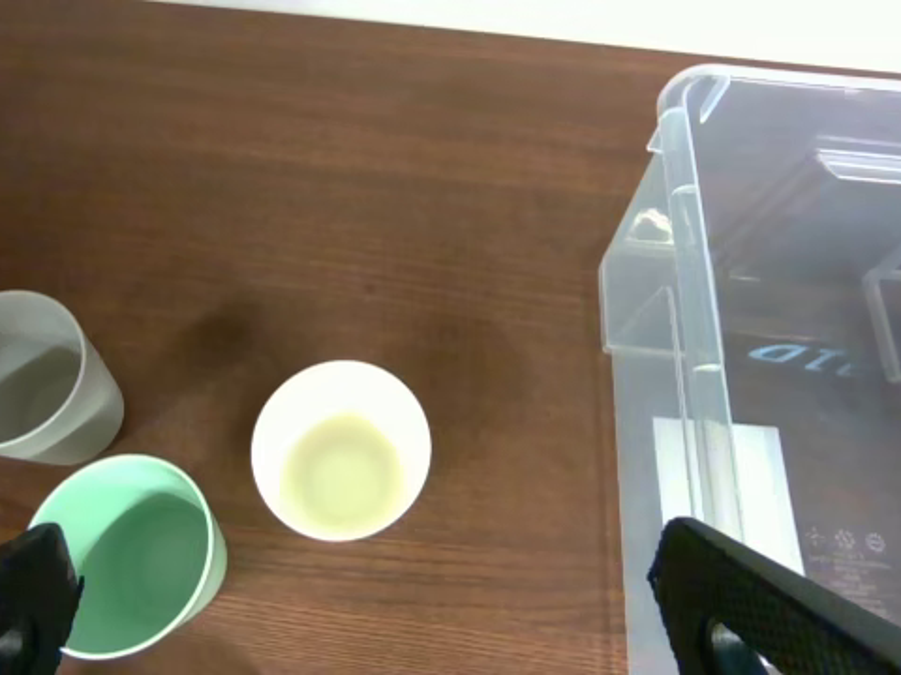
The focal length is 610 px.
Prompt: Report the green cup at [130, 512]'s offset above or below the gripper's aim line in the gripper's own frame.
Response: down: 14.2 centimeters

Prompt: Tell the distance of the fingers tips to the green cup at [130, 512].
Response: 25.0 centimeters

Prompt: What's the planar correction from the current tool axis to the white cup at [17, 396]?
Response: left: 19.8 centimeters / down: 10.6 centimeters

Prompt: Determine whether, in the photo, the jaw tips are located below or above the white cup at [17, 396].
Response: below

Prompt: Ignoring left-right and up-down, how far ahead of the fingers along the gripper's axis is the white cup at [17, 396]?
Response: 22.0 centimeters

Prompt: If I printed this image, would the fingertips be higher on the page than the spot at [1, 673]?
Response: yes

